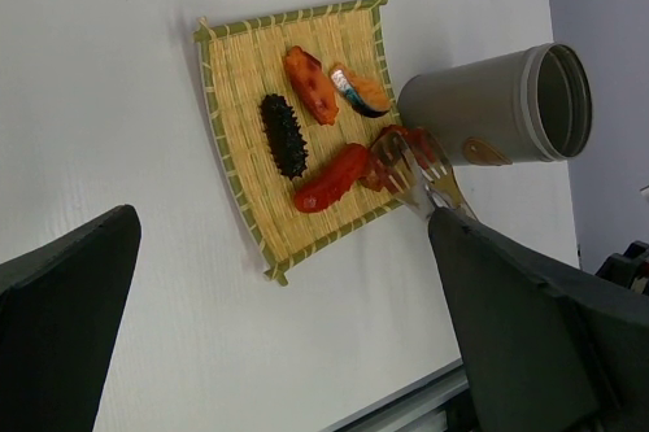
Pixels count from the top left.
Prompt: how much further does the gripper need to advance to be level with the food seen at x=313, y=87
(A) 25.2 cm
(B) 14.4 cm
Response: (A) 25.2 cm

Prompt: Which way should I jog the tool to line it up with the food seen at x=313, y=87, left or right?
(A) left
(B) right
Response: (B) right

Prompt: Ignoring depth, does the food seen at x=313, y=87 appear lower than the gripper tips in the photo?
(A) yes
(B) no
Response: (B) no

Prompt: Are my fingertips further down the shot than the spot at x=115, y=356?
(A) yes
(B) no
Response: (B) no

